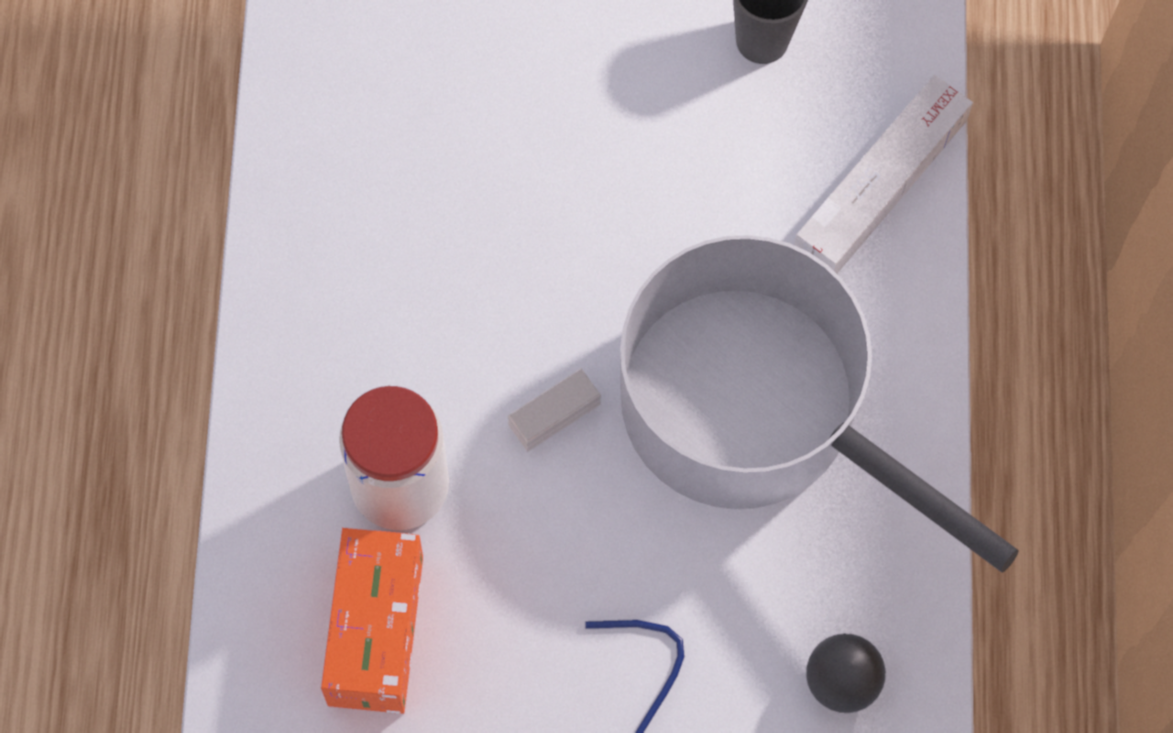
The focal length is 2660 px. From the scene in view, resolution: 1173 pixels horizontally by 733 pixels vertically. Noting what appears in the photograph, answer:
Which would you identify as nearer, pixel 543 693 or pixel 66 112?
pixel 543 693

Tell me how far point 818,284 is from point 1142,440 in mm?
793

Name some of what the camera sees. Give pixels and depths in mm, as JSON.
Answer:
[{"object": "jar", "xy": [394, 457], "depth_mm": 2046}, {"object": "box", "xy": [372, 620], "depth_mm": 2084}]

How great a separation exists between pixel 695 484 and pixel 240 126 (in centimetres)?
51.4

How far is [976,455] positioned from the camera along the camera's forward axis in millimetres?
2997

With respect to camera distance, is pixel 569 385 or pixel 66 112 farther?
pixel 66 112

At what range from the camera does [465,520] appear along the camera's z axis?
2.183 m

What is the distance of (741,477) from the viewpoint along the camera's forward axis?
82.49 inches

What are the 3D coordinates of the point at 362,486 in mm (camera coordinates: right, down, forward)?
(-175, 94, 2078)

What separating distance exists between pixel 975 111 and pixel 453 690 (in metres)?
1.279

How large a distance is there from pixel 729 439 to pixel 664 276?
152 millimetres

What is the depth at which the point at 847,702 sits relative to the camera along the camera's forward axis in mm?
2088

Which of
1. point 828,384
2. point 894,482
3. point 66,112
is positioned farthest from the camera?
point 66,112

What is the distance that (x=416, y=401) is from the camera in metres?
2.061

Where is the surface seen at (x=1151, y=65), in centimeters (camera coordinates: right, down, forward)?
(61.0, -32.5, 286.7)

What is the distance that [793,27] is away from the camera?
7.404ft

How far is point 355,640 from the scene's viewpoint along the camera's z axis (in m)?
2.078

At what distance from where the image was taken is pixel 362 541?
210.4 centimetres
